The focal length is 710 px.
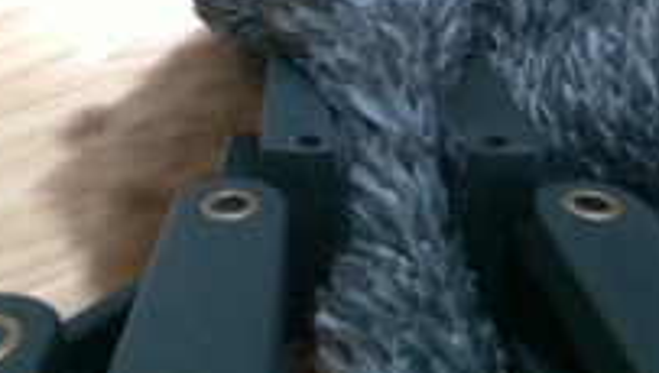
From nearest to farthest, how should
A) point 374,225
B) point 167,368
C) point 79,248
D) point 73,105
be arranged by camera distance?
point 167,368 < point 374,225 < point 79,248 < point 73,105

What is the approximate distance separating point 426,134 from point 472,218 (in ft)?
0.040

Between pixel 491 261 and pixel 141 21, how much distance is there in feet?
0.772

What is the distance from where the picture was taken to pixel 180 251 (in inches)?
2.79

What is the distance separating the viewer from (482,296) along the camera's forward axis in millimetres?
87

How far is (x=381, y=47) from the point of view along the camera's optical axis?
0.092 metres

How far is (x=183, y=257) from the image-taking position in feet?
0.229

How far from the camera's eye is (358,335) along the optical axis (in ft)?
0.270

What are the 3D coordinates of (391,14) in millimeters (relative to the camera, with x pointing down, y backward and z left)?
(-23, -94, -8)

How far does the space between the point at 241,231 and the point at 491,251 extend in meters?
0.032

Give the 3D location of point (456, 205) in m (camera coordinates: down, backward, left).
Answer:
(0.002, -0.088, -0.016)

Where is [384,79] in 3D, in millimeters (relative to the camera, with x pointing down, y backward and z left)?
(-14, -91, -7)

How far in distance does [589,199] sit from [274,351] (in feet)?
0.133

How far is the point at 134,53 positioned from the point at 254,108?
0.056m

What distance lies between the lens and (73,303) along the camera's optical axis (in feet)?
0.721

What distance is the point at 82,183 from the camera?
9.55 inches

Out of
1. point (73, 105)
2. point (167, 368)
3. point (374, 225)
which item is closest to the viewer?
point (167, 368)

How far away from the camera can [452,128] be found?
0.091 m

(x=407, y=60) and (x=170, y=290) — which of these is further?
(x=407, y=60)

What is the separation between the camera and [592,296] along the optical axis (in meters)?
0.064

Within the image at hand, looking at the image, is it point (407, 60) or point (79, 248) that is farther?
point (79, 248)

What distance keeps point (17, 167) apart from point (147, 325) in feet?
0.676
